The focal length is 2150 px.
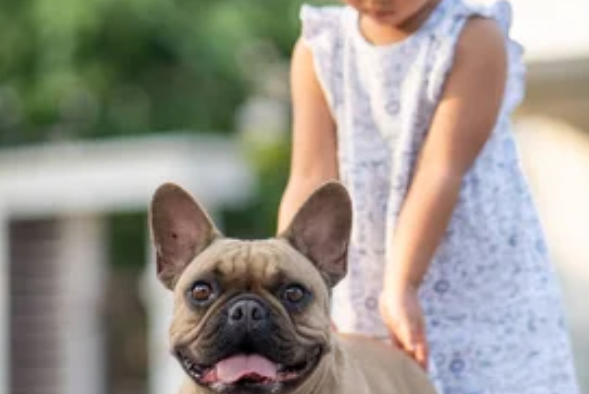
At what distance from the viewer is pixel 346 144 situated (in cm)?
425

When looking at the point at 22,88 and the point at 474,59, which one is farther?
the point at 22,88

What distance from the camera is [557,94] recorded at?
17.1 metres

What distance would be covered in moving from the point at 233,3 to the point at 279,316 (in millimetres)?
14892

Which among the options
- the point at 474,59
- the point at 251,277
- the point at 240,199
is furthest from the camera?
the point at 240,199

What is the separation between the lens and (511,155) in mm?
4350

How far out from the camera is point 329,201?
3467mm

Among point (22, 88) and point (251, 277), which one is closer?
point (251, 277)

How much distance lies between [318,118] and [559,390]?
73 cm

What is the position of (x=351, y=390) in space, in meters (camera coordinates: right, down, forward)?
(0.09, 0.30, 3.37)

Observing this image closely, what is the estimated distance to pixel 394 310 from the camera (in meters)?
3.91

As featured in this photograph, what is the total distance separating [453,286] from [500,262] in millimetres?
107

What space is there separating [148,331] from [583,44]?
12.9 ft

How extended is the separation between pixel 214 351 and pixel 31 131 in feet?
47.8

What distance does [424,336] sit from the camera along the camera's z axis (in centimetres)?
399

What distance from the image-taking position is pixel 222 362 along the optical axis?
10.3ft

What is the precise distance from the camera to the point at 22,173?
1580 cm

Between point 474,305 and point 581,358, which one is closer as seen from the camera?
point 474,305

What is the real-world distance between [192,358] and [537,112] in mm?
14284

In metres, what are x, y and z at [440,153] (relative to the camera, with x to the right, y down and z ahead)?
(0.27, -0.08, 4.04)

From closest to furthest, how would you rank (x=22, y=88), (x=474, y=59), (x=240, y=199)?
(x=474, y=59) → (x=240, y=199) → (x=22, y=88)

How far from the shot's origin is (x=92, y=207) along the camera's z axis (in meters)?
15.5

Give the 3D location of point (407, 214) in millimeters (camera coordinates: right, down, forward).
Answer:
(210, 32, 3993)
